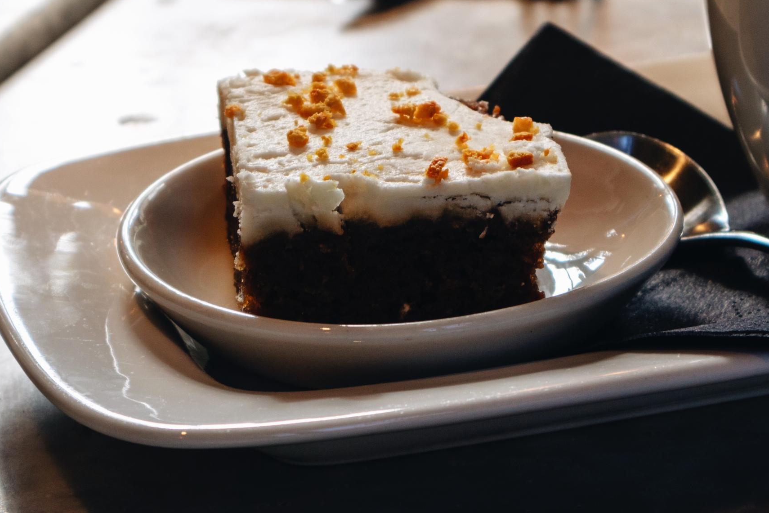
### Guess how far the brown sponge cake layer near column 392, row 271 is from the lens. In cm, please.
Roughly 35.8 centimeters

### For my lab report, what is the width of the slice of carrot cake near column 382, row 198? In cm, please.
Roughly 7.3 centimeters

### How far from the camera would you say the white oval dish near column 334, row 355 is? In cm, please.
Roughly 34.0 centimeters

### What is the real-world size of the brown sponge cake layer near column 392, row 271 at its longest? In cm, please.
Roughly 6.7 centimeters

